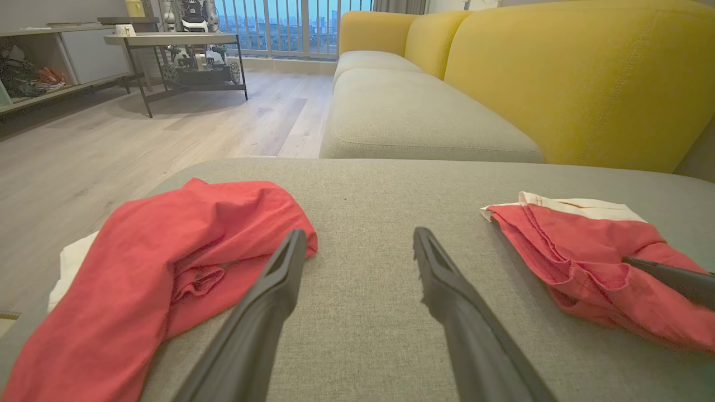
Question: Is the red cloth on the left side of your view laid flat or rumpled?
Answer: Rumpled

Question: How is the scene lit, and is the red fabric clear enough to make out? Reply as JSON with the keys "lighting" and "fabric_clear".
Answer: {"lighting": "bright", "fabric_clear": true}

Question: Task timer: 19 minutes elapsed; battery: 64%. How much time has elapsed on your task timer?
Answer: 19 minutes

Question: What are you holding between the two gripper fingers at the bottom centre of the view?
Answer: There is nothing between those two fingers.

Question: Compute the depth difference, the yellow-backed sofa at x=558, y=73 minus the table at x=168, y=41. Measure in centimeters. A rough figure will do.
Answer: -84

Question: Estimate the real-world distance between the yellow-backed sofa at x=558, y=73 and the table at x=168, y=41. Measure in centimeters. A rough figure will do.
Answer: 185

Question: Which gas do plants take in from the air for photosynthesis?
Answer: Carbon dioxide

